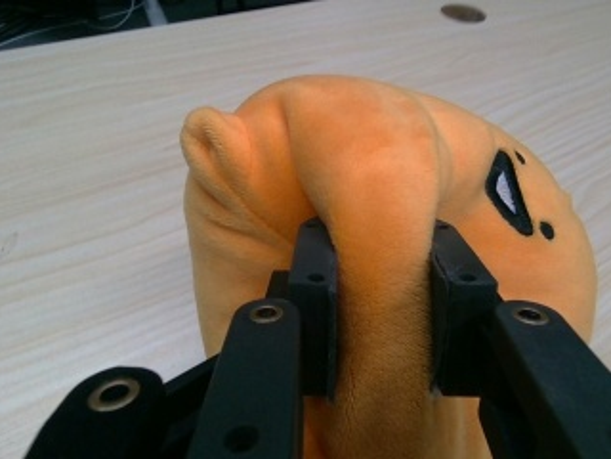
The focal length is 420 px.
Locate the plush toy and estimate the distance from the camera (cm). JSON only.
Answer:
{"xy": [382, 161], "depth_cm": 9.2}

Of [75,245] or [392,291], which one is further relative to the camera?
[75,245]

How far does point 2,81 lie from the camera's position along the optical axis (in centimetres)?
33.2

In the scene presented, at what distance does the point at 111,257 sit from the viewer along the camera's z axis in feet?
0.736

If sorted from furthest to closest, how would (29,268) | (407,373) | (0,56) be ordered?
(0,56) → (29,268) → (407,373)

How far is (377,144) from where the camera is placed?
0.310ft

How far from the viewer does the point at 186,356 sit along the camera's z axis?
0.188 m

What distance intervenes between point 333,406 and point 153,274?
154 mm

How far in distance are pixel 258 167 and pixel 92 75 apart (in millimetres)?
295

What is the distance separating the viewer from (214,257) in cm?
12.4

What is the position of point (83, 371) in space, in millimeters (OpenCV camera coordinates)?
(-95, 61, 185)

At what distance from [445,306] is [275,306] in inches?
1.23

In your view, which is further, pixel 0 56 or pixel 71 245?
pixel 0 56

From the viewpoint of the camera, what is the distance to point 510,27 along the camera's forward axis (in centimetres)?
41.9

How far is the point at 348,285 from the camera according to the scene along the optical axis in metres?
0.088

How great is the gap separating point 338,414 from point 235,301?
0.052 m

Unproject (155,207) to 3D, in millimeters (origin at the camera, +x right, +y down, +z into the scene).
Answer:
(-86, -13, 247)

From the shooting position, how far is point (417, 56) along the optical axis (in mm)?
371
